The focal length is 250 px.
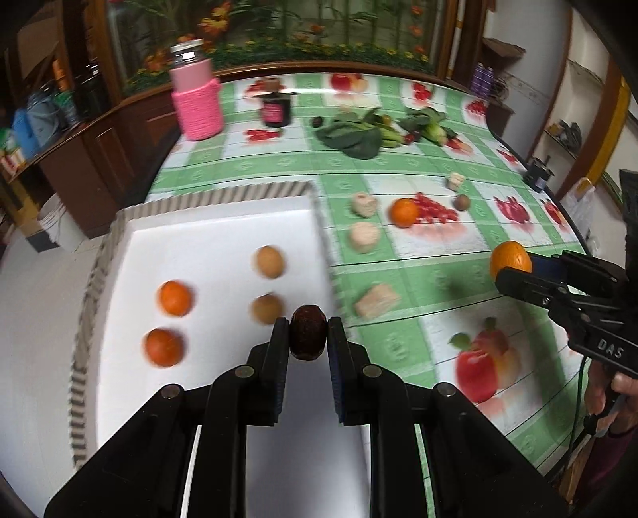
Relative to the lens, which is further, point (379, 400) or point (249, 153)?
point (249, 153)

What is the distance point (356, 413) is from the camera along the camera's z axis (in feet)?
0.22

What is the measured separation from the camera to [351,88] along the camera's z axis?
45.4 centimetres

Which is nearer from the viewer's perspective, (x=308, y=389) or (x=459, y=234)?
(x=308, y=389)

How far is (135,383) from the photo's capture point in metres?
0.15

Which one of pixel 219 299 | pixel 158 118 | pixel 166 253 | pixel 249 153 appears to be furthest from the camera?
pixel 158 118

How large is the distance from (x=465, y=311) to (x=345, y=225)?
15.1 centimetres

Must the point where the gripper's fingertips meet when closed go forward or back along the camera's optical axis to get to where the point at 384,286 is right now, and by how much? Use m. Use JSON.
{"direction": "forward", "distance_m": 0.054}

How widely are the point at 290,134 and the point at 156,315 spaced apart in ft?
1.11

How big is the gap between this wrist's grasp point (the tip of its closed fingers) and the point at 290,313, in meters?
0.07

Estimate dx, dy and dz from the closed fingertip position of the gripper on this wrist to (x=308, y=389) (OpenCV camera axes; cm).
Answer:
(0.1, 5.7, 2.8)

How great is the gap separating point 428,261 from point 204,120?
1.302 feet

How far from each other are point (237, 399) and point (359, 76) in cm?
60.8

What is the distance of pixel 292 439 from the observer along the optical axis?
0.14m

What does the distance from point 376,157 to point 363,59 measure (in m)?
1.09

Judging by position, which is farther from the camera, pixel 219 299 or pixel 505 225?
pixel 505 225

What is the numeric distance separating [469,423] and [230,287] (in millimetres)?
196

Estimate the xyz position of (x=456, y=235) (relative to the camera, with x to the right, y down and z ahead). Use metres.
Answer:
(0.176, -0.031, 0.251)

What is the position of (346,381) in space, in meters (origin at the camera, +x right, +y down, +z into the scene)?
(0.013, 0.040, 0.075)

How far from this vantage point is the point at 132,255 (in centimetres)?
22.3

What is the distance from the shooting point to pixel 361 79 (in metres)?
0.44

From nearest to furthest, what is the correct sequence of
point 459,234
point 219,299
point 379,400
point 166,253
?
point 379,400
point 219,299
point 166,253
point 459,234

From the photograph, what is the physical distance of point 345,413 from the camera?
0.219ft

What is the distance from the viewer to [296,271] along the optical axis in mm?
216

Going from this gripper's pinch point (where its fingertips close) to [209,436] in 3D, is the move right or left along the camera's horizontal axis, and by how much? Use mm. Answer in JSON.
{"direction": "left", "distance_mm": 25}

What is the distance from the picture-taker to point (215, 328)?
184 millimetres

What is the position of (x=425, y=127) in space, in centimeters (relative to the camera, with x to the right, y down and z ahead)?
(22.4, -25.3, 37.7)
